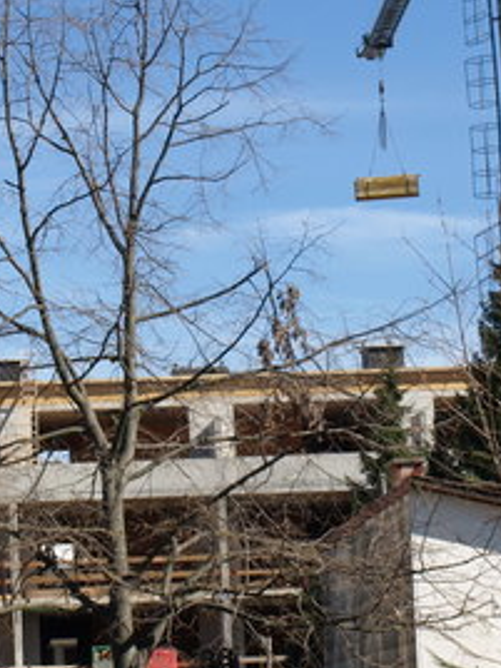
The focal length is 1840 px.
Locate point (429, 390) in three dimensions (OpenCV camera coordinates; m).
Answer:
(4.10, 1.29, 42.30)

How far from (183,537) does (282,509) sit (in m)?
1.23

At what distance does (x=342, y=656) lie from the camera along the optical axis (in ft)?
94.1

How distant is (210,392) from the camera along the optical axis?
19.4 meters

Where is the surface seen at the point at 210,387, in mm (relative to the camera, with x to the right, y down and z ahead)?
(-387, 521, 17851)

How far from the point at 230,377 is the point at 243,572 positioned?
8.36ft

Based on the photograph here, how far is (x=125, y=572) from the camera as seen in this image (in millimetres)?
16750

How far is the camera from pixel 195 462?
42.0 metres

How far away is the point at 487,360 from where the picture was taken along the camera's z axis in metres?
19.7

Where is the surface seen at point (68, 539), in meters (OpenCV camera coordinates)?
(-1.67, 1.89, 16.81)

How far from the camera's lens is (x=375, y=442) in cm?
1768

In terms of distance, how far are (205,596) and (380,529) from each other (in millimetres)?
7008

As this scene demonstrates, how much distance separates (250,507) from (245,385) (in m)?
1.36

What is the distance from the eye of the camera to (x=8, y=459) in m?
17.2

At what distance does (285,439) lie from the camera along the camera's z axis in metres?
21.2

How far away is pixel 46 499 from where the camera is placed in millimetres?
17610
